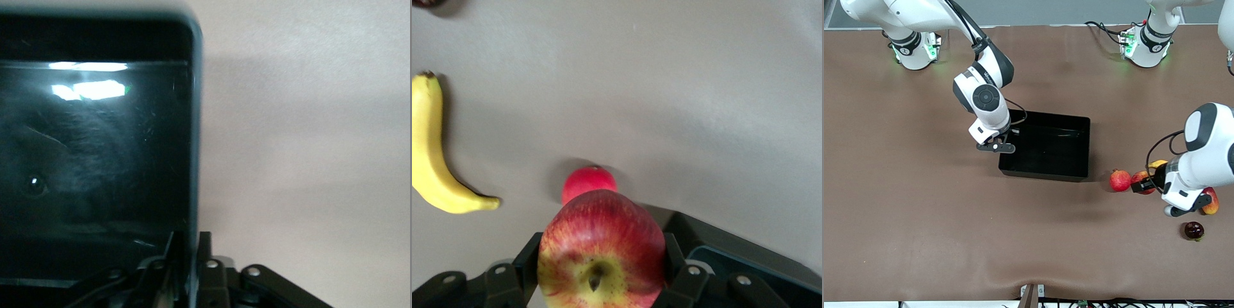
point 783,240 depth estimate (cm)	43.7
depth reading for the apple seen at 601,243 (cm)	12.2
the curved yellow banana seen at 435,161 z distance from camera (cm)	31.5
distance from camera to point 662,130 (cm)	35.6
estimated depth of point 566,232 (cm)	12.5
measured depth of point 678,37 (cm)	32.1
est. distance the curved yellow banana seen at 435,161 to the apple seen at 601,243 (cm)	30.0
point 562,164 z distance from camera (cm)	35.7
